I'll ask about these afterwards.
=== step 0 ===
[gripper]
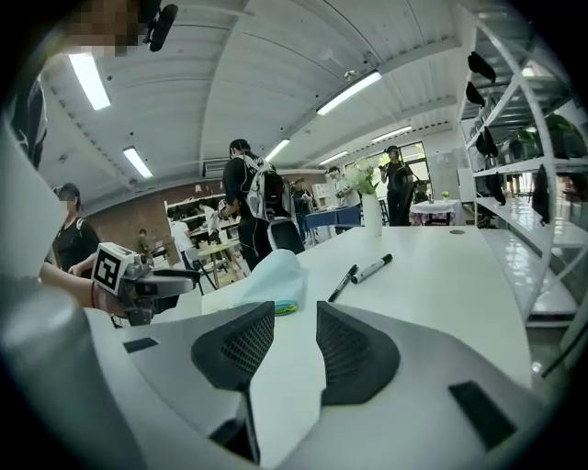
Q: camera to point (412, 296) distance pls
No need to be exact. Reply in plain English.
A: It's 0.2m away.
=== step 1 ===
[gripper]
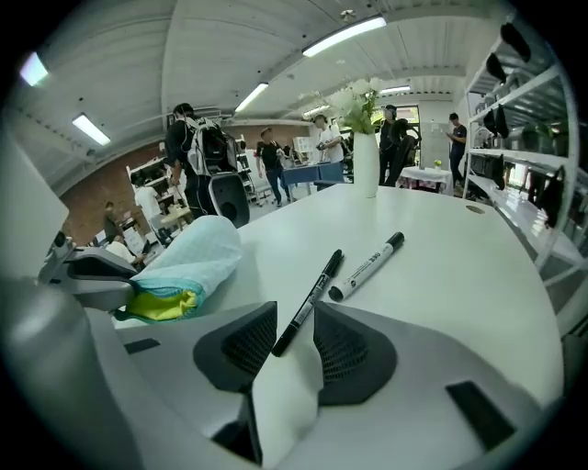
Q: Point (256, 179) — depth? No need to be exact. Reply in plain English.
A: Its depth is about 3.7m.
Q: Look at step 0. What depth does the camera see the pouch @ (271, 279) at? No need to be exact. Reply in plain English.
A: Somewhere near 0.3m.
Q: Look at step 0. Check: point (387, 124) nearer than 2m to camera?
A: nope
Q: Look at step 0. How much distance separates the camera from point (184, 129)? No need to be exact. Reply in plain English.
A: Around 1.7m.
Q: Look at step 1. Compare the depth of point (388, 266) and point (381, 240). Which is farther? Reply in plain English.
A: Point (381, 240).
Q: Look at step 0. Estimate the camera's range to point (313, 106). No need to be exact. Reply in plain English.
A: It's 2.1m away.
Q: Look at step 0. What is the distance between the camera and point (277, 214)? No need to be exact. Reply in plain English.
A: The camera is 1.1m from point (277, 214).
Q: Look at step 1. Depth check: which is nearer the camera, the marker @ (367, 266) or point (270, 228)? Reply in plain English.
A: The marker @ (367, 266), it seems.
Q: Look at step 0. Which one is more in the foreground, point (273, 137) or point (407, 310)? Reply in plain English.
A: Point (407, 310) is closer to the camera.
